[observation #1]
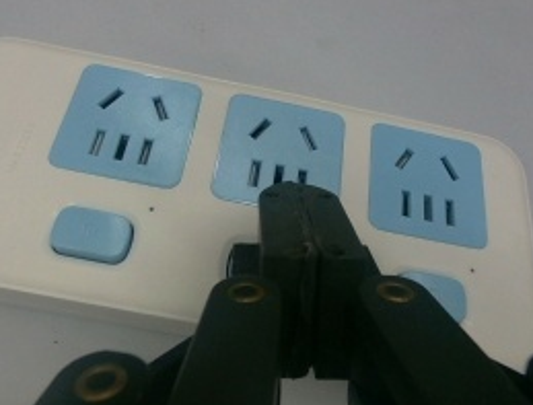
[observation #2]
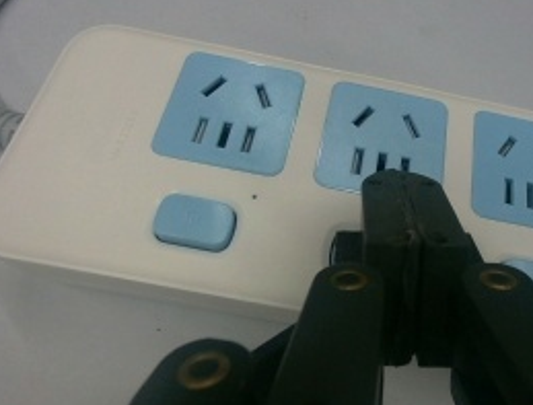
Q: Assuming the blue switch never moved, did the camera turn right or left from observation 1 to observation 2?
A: left
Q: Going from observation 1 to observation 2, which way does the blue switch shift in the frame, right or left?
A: right
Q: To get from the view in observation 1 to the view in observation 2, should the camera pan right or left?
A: left
